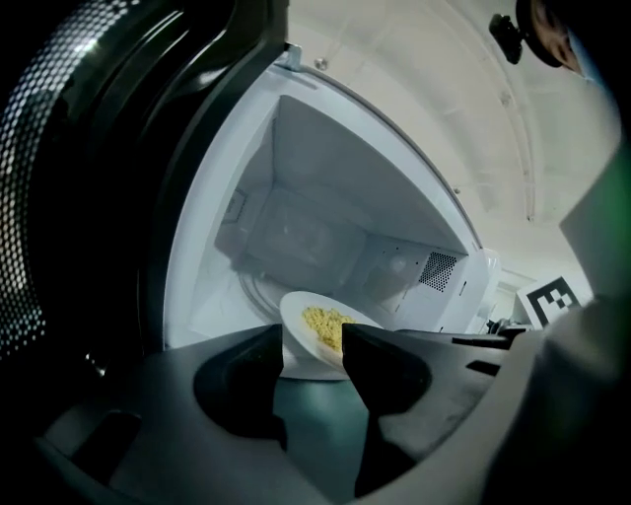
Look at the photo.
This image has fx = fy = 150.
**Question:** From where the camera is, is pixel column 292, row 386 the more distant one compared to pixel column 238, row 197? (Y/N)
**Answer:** N

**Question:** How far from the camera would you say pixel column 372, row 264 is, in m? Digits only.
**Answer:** 0.350

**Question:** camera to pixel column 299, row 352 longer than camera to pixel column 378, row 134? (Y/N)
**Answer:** Y

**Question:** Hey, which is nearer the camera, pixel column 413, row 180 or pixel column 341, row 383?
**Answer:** pixel column 413, row 180

